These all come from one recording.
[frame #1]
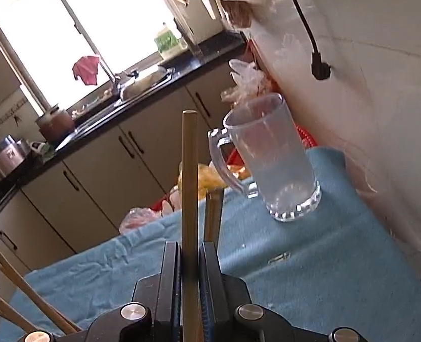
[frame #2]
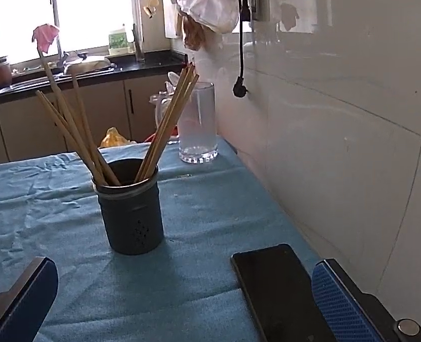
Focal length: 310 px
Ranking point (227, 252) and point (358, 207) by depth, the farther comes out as point (358, 207).
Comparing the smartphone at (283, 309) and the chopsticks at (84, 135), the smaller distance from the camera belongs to the smartphone.
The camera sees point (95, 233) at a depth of 41 cm.
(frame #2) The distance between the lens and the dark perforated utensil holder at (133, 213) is 35 cm.
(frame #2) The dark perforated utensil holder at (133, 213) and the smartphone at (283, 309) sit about 20 cm from each other.
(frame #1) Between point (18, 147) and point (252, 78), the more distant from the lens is point (18, 147).
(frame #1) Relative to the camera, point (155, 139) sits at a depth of 146 cm.
